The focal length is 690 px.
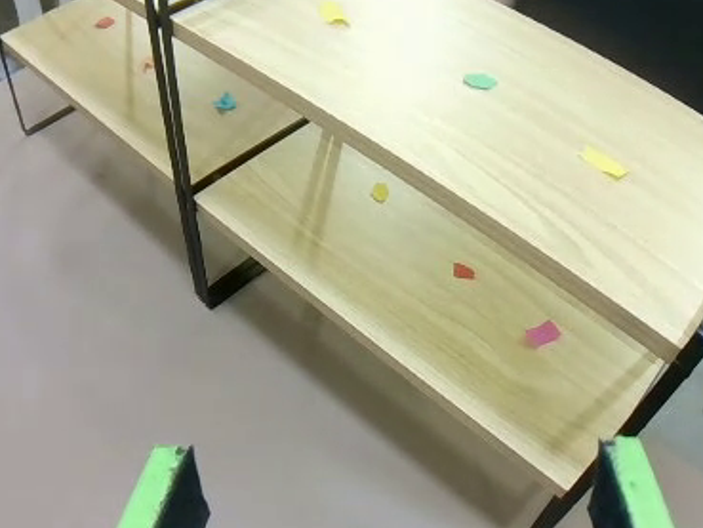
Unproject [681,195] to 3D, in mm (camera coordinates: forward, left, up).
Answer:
(355, -182, 40)

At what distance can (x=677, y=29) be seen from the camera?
63.9 cm

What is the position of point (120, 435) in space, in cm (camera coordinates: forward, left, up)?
(56.6, 20.0, -14.6)

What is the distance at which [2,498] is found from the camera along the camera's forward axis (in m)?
0.518

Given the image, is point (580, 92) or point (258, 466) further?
point (258, 466)

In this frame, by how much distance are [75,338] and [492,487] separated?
0.406 m

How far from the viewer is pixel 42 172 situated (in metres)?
0.768

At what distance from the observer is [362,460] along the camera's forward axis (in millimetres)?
569

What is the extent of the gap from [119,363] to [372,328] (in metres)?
0.256

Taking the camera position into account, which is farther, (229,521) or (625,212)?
(229,521)

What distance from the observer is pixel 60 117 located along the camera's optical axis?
83.1 cm

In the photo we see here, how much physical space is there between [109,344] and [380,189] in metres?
0.289

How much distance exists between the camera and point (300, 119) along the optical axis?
0.626 metres

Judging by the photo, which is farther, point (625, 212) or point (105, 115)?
point (105, 115)

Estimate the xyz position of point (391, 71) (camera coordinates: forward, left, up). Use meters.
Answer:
(0.411, -0.024, 0.117)

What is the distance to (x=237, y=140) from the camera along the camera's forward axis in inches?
23.20

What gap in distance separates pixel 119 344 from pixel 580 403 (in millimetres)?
412

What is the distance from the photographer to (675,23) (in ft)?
2.081

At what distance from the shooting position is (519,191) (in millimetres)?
349

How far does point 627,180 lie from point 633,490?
28.7cm

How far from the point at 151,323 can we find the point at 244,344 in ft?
0.309
